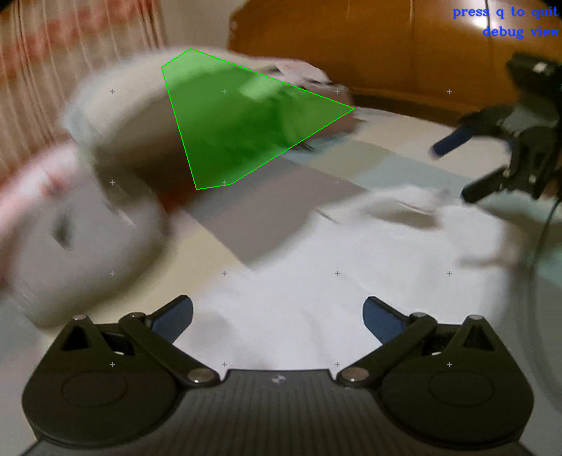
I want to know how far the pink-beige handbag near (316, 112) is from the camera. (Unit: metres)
approx. 0.588 m
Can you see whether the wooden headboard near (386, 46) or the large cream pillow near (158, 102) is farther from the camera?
the wooden headboard
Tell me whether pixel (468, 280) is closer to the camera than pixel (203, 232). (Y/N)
Y
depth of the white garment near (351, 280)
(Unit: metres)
approx. 0.268 m
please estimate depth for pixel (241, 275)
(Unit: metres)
approx. 0.308 m
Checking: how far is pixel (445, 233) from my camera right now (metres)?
approx. 0.280 m
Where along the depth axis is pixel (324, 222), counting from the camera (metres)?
approx. 0.356 m
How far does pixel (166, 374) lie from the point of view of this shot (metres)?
approx. 0.060 m
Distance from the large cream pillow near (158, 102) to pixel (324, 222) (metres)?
approx. 0.330 m
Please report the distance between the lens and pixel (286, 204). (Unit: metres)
approx. 0.415 m
